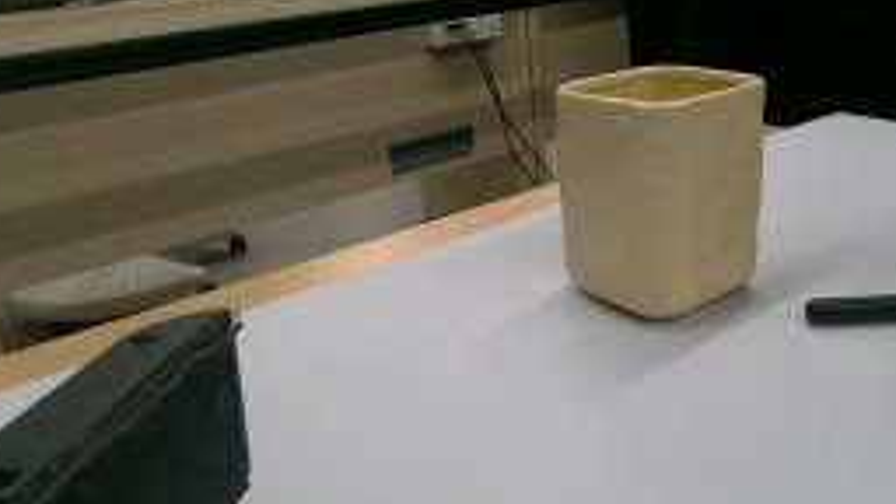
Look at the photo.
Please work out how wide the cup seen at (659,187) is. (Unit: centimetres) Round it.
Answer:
10
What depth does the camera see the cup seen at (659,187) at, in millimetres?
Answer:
341
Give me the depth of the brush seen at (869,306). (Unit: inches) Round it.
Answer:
14
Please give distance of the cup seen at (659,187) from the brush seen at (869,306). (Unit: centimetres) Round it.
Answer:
12
